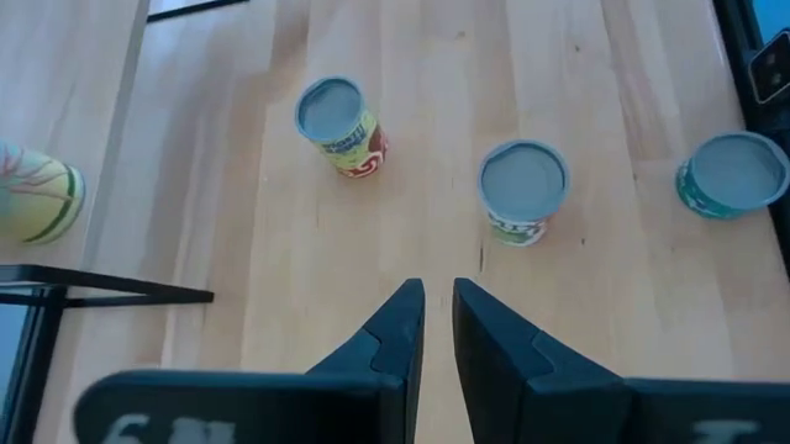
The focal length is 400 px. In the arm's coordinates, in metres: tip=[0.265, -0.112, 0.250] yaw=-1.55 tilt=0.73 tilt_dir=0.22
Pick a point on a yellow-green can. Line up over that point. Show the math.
Yellow-green can: pixel (42, 184)
Spot straight below the gripper: (463, 350)
Offset right in the picture: about -0.279 m
Offset up in the picture: about 0.105 m
Picture right, in the arm's axes = (cos(yaw), sin(yaw)) = (cos(-1.55), sin(-1.55)) = (0.021, -1.000)
Picture up, in the arm's axes = (-sin(yaw), cos(yaw)) = (1.000, 0.021)
Move = offset right * picture right + offset up * picture up = -0.279 * (0.021, -1.000) + 0.105 * (1.000, 0.021) = (0.099, 0.281) m
New position = tip + move = (0.265, -0.112) + (0.099, 0.281) = (0.364, 0.169) m
Length of the move = sqrt(0.099^2 + 0.281^2) = 0.298 m
Lined up to begin with (within 0.02 m)? 0.298 >= 0.02, so no
